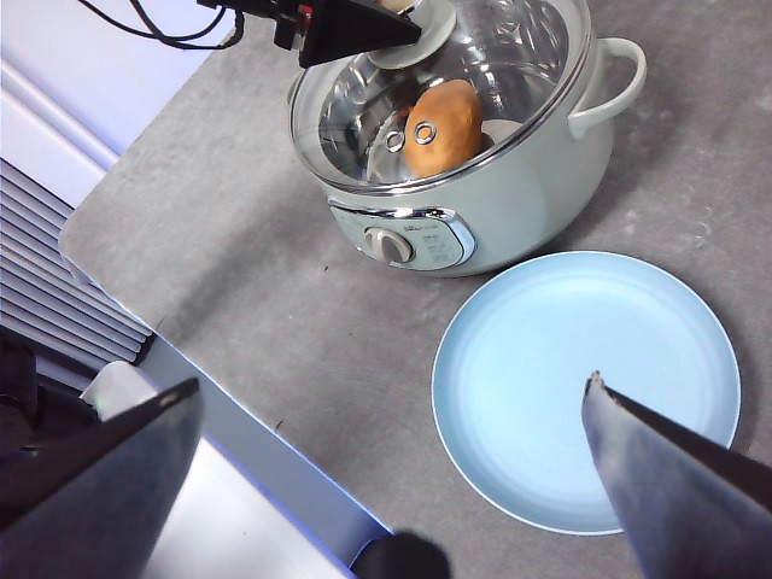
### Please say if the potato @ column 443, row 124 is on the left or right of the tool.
right

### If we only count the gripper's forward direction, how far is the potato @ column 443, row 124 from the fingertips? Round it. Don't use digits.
thirty-three centimetres

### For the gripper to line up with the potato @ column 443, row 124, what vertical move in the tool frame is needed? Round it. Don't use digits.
up four centimetres

